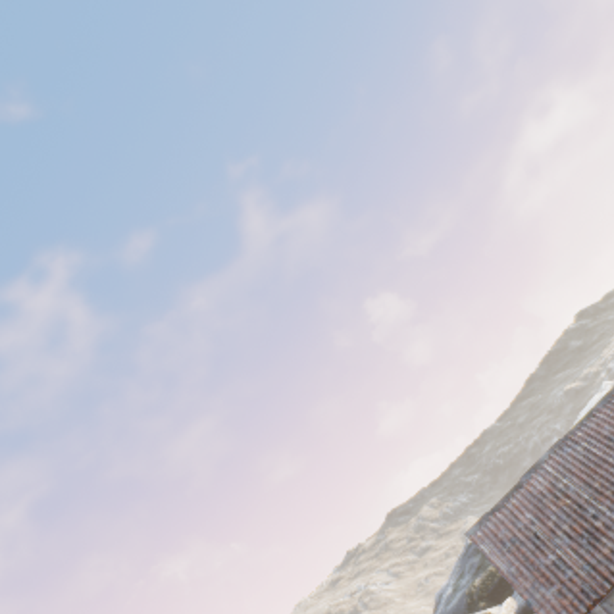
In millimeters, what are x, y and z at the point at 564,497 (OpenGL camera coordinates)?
(6747, -5008, -15039)

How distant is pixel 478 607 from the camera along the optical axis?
31.6 meters

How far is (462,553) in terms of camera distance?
34.9 m

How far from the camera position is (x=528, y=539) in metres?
14.9

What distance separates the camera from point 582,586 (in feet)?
42.1

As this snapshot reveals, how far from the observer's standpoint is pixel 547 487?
15.6 meters

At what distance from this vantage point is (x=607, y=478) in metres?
14.5

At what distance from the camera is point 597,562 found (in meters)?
13.0

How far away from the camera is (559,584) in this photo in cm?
1328

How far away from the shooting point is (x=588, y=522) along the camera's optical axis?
14.0 meters
